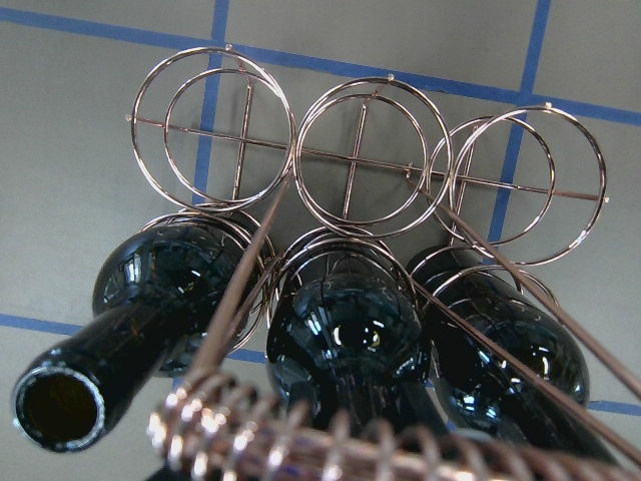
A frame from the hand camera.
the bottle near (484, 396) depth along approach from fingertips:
5.4cm
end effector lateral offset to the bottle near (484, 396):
6.3cm right
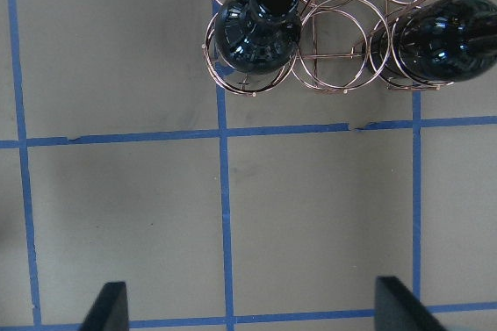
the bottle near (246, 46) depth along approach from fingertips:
16.7cm
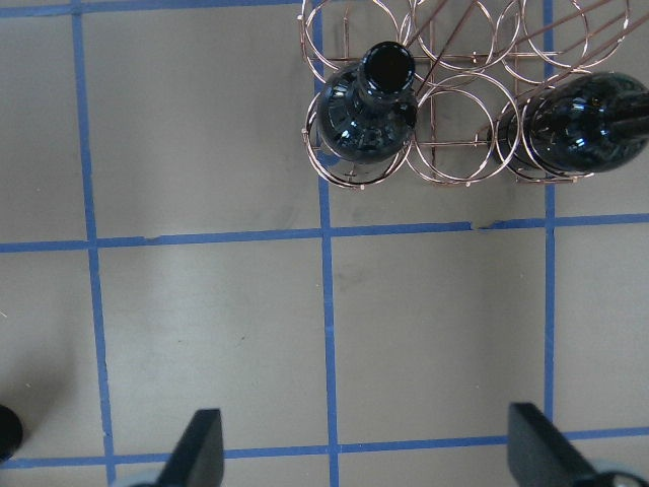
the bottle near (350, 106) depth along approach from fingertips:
15.5cm
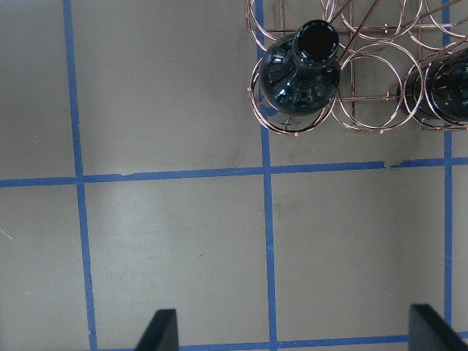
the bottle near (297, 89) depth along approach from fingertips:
16.5cm
